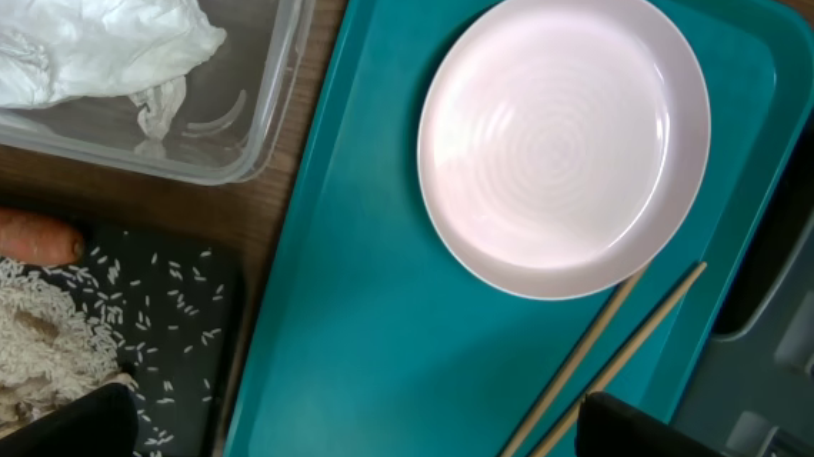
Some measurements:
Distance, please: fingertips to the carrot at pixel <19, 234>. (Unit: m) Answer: 0.235 metres
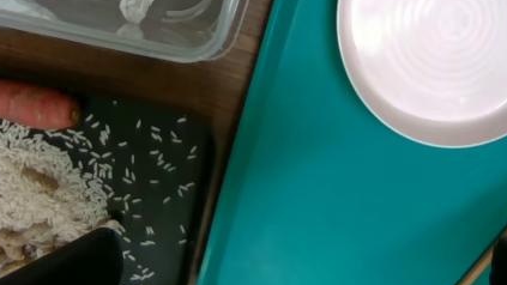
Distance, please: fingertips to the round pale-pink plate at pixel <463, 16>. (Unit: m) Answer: 0.249 metres
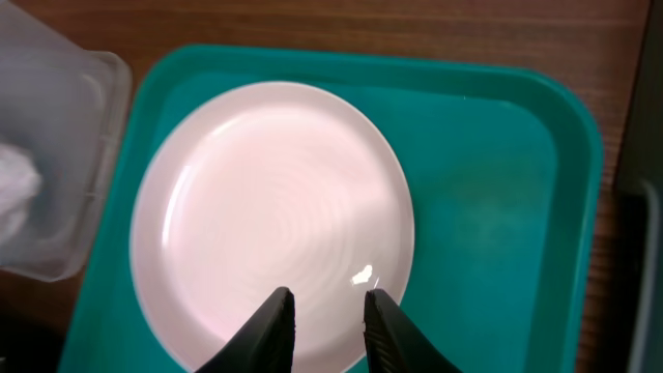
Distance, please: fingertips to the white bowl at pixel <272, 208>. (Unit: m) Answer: 0.133 metres
